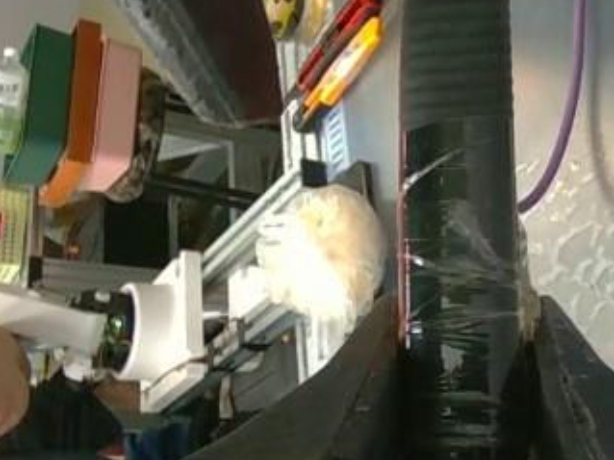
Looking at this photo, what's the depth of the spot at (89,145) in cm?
approximately 189.4 cm
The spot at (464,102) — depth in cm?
approximately 11.5 cm
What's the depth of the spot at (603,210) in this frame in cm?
approximately 48.4 cm
